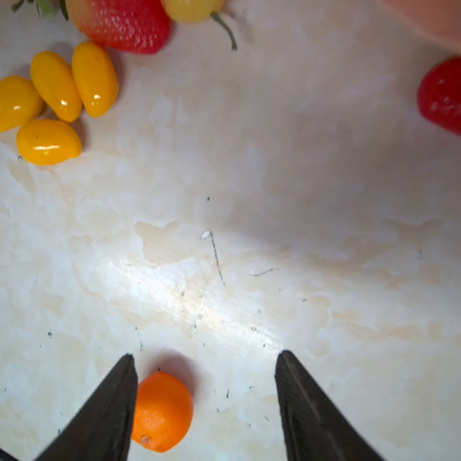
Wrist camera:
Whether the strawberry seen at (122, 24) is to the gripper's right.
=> nope
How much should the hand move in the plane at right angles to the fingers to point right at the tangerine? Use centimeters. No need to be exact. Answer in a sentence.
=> It needs 3 centimeters to the left and 8 centimeters down.
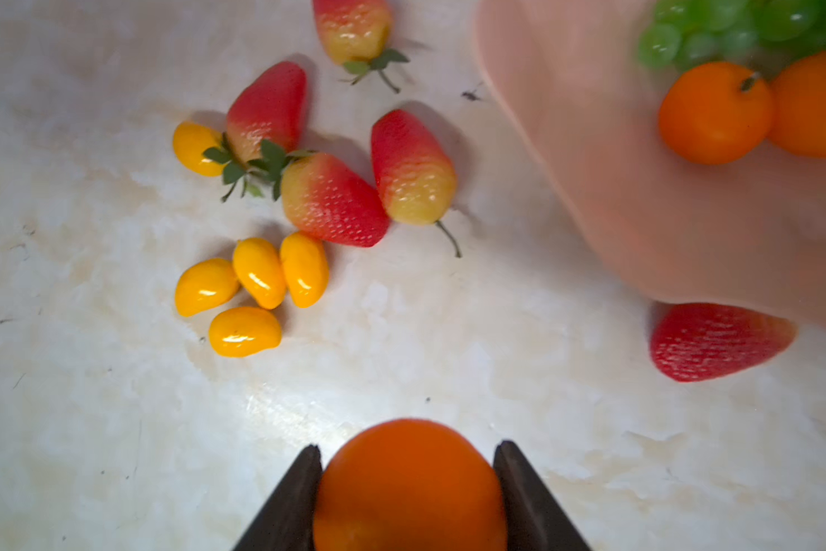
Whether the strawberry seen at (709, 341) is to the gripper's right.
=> yep
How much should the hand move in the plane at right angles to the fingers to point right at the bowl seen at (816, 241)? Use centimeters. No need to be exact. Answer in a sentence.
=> It needs 17 centimeters to the right and 2 centimeters up.
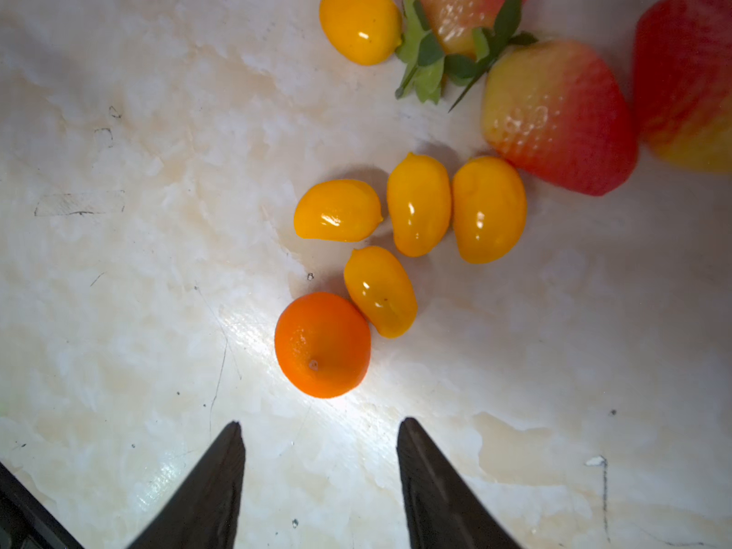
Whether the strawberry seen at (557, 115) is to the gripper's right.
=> yep
